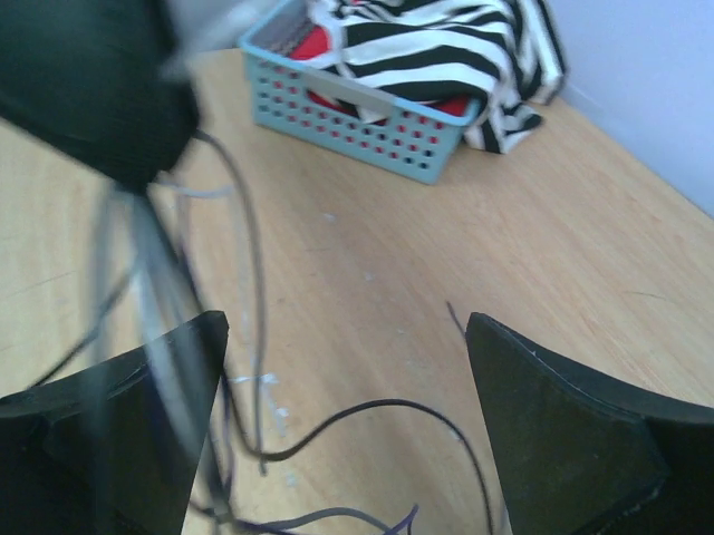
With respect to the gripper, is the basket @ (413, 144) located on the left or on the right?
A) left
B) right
B)

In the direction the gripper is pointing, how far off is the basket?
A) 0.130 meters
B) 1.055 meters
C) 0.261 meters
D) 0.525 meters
C)

